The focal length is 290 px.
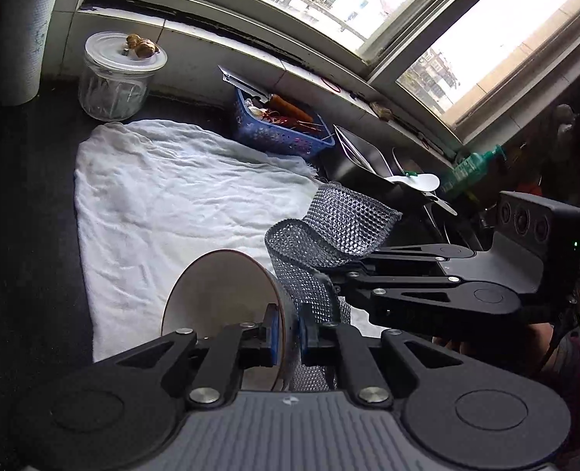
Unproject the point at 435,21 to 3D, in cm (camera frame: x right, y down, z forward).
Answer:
(28.5, -42.1, 39.7)

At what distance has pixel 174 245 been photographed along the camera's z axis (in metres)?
0.245

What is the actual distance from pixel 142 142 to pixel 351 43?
0.456 metres

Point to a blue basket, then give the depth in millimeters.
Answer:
(279, 131), 366 millimeters

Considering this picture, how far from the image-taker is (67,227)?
0.617ft

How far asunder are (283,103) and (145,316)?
35.3 centimetres

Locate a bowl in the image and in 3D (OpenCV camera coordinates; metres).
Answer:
(221, 293), at (-0.043, 0.036, 0.177)

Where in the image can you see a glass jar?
(117, 81)

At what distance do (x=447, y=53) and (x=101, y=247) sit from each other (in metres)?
0.857

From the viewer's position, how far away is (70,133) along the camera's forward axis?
0.229m

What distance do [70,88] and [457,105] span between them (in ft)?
3.273

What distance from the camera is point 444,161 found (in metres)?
0.779

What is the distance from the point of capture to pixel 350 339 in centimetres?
9.0

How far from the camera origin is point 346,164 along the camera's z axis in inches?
17.25

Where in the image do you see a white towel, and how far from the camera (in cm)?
(167, 200), 26.2 cm

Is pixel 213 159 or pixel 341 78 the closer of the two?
pixel 213 159

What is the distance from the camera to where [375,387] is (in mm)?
60

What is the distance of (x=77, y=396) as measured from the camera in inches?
1.79

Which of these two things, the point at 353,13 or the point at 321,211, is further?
the point at 353,13

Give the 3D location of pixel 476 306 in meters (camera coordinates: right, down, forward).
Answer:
(0.091, 0.034, 0.117)

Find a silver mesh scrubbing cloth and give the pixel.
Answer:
(329, 231)

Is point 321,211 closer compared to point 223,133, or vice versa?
point 321,211
